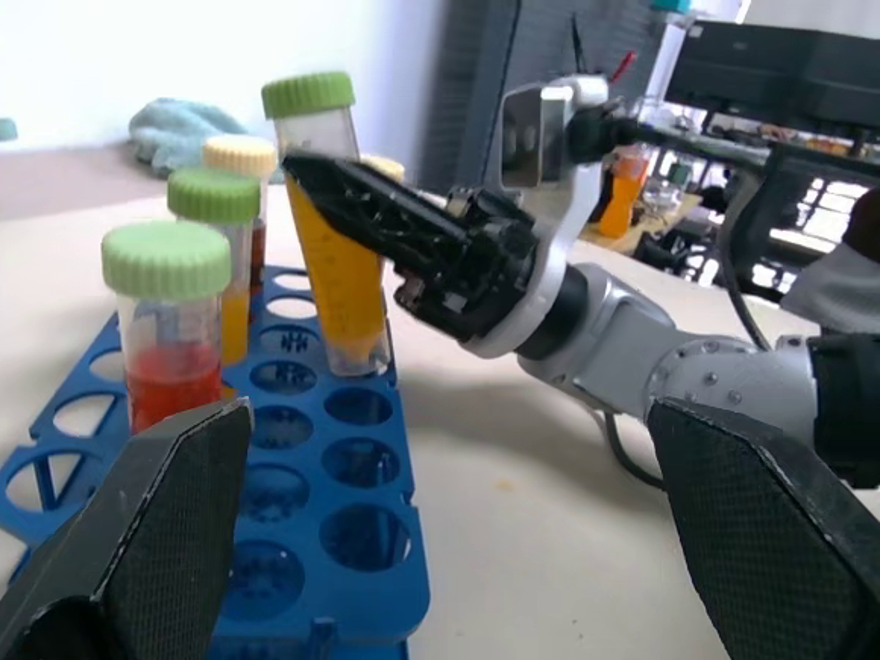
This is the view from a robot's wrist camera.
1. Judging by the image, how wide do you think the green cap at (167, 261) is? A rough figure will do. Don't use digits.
thirty-three millimetres
